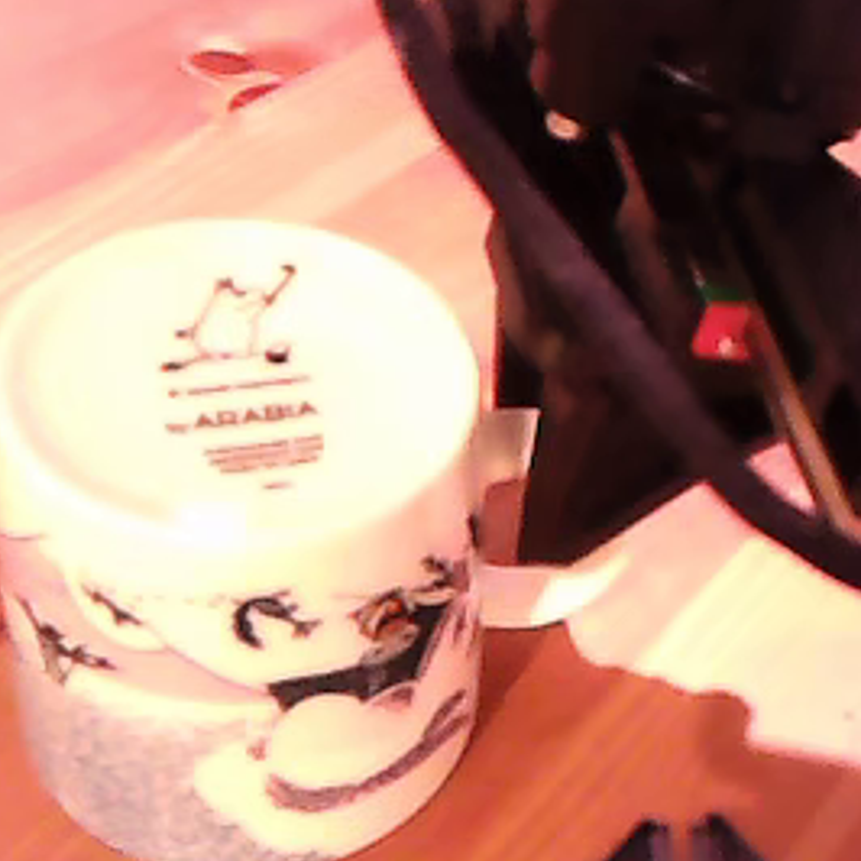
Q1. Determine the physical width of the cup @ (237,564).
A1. ~8.4 centimeters.

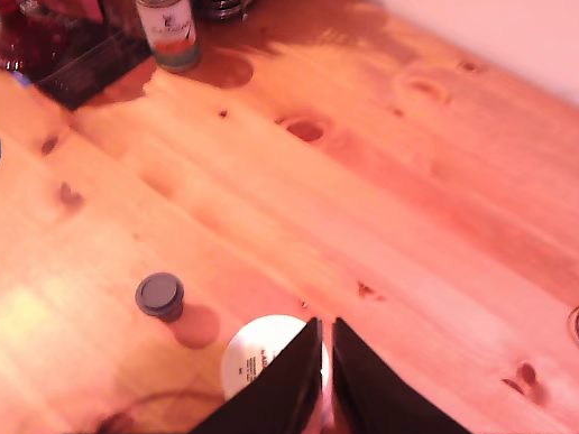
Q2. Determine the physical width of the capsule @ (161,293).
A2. ~3.6 centimeters.

